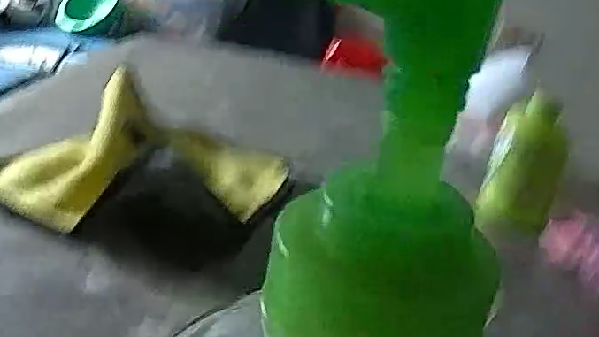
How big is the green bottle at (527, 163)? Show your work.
Real span: about 11.3 cm
Opposite edges: (507, 223), (549, 98)
Span in pixels = sqrt((549 - 507)^2 + (223 - 98)^2) = 132 px
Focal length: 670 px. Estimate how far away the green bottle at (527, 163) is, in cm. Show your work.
Depth = focal length * real span / span in pixels = 670 * 11.3 / 132 = 57.4 cm
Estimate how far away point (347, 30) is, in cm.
252.7
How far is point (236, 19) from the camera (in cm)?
242.7
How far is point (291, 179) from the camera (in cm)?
55.3
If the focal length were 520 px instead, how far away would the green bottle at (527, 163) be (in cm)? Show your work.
Depth = focal length * real span / span in pixels = 520 * 11.3 / 132 = 44.5 cm
